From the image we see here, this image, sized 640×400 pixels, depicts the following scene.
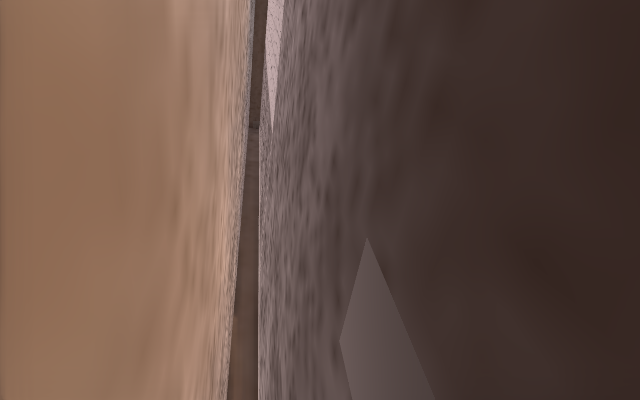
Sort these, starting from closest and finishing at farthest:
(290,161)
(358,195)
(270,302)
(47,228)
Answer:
(47,228), (358,195), (290,161), (270,302)

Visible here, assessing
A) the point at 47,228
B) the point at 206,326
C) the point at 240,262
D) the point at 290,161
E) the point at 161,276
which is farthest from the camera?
the point at 240,262

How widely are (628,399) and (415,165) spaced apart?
0.127 m

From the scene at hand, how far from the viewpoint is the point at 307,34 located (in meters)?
0.620

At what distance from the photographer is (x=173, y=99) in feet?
0.525

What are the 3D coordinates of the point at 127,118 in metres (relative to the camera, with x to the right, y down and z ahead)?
(-0.055, -0.023, 0.102)

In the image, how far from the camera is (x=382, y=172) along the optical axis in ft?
0.768

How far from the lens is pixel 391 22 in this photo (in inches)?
9.20

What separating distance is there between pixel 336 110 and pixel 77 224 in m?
0.320

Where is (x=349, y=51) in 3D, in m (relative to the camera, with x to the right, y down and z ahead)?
(0.027, -0.138, 0.335)

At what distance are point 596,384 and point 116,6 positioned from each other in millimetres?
150

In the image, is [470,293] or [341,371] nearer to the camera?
[470,293]

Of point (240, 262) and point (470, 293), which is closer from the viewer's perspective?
point (470, 293)

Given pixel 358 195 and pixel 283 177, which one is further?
pixel 283 177

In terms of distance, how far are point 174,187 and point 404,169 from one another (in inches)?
4.78

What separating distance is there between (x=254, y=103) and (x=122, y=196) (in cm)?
397.1

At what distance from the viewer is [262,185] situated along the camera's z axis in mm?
2192

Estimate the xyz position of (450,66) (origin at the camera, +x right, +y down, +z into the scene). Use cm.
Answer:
(5.8, -6.0, 16.0)

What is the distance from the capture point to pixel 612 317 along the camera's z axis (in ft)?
0.276

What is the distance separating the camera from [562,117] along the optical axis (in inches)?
3.97

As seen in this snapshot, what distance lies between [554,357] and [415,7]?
18.1 centimetres

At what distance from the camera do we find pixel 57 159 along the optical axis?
2.61 inches

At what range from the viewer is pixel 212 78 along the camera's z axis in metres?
0.304
